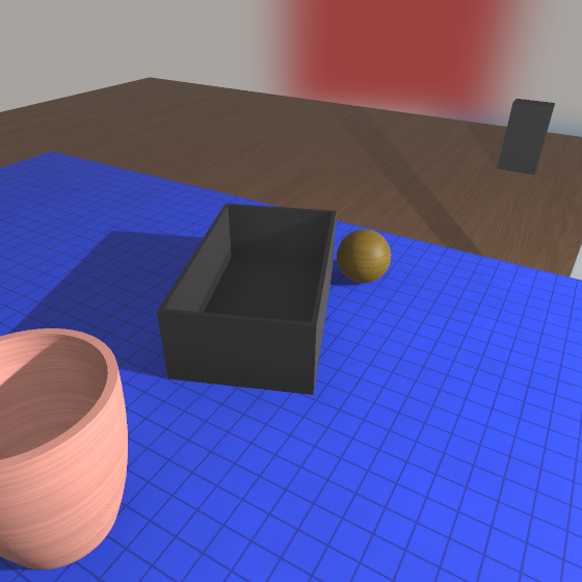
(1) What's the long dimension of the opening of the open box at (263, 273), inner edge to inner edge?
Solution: 19.1 centimetres
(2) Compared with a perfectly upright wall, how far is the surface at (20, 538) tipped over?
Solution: 9 deg
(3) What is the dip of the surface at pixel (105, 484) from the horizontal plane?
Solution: 82 deg
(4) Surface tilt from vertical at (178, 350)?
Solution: 0 deg
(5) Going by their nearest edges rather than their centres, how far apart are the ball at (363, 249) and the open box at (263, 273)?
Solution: 0.4 centimetres
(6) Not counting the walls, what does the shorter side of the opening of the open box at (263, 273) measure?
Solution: 10.9 centimetres
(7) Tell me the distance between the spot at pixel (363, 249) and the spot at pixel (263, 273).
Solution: 11.0 centimetres
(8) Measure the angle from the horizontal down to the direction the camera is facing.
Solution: 33 deg
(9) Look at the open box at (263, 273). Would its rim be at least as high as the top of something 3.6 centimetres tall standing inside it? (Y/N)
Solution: Y
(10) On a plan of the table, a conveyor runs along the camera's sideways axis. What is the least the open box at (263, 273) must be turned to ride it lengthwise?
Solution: 82 deg
